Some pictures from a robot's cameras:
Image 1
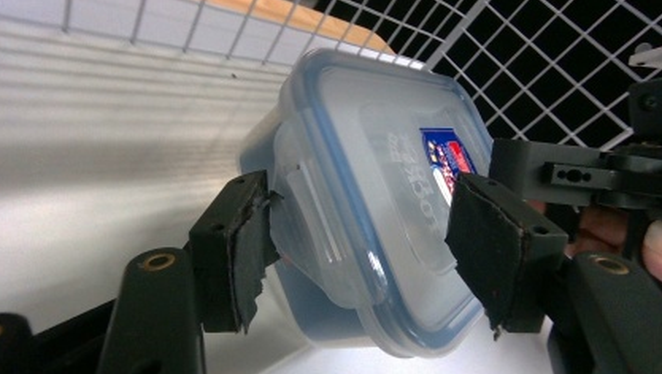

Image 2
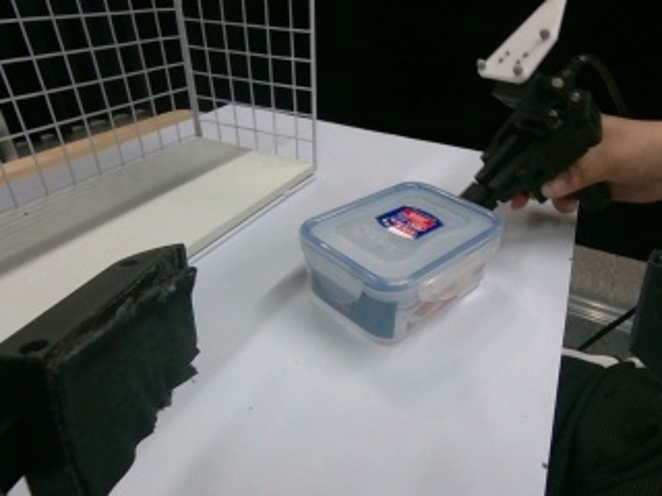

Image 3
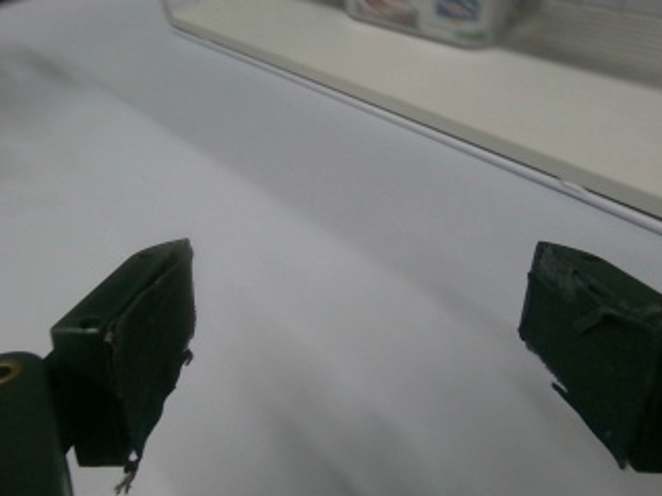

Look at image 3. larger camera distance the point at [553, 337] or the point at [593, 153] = point at [593, 153]
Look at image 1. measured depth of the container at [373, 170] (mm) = 98
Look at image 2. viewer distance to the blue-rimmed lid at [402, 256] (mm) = 257
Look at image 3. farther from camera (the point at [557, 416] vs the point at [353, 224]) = point at [353, 224]
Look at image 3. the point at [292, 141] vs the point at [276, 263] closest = point at [276, 263]
